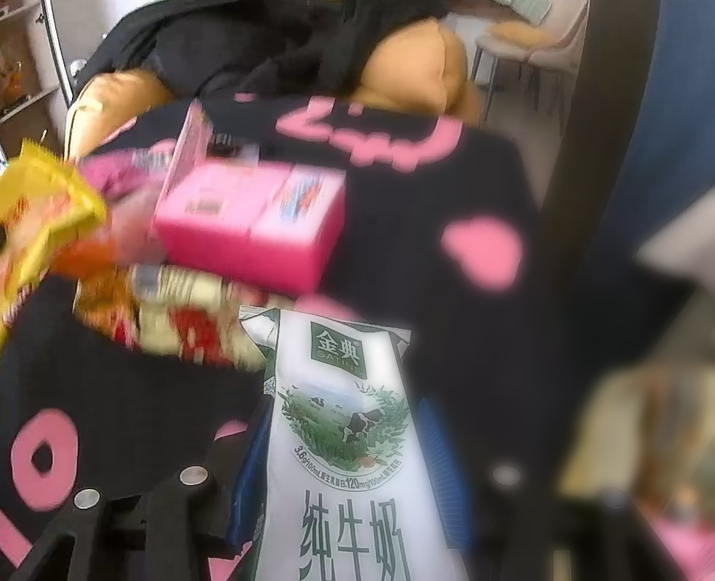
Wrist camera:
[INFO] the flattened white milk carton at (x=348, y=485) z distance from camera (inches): 3.4
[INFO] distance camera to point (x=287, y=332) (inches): 5.0
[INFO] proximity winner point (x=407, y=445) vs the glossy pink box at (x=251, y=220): point (x=407, y=445)
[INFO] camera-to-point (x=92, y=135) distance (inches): 19.4
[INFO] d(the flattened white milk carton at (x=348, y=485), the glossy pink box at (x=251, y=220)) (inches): 6.4
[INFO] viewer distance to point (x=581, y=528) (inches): 2.3
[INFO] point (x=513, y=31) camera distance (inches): 62.2
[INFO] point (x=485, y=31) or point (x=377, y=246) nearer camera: point (x=377, y=246)
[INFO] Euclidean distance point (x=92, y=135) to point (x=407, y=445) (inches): 27.4
